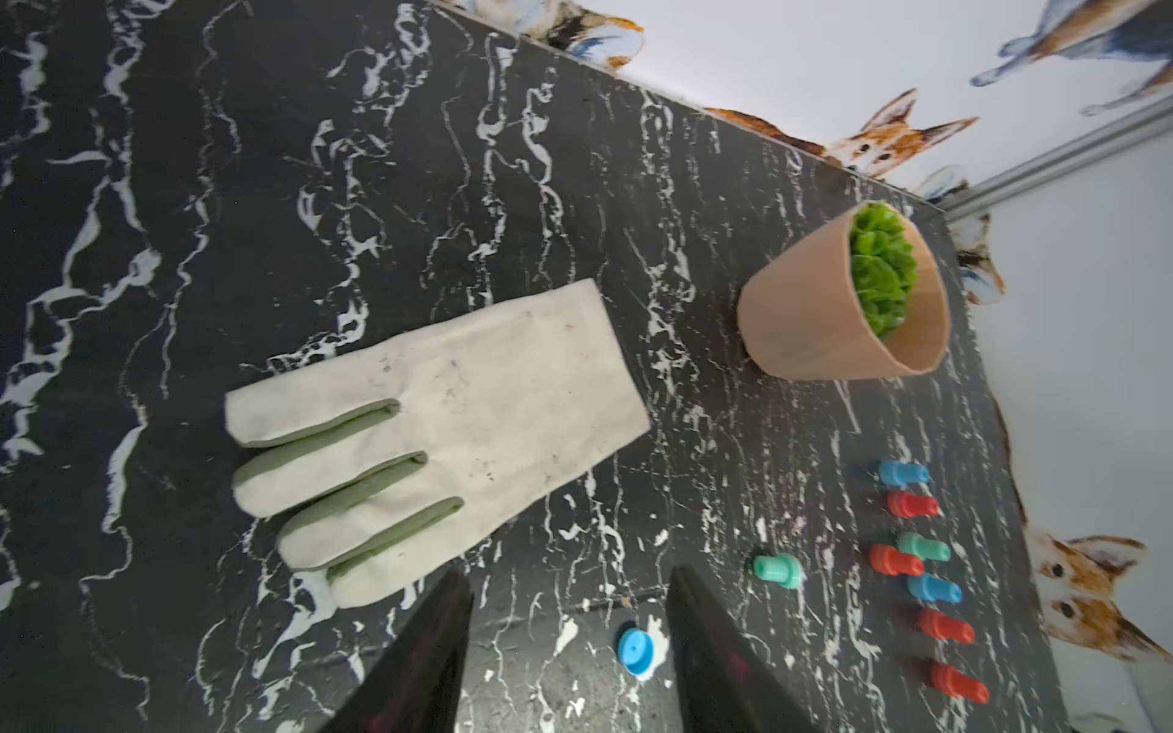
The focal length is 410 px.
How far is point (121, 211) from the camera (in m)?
0.225
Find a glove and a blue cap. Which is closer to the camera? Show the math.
Glove: pixel (429, 431), depth ≈ 26.1 cm
Blue cap: pixel (637, 652), depth ≈ 29.9 cm
Compare the depths: 26.1 < 29.9
Closer: glove
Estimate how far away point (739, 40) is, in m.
0.419
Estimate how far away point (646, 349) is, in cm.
36.0
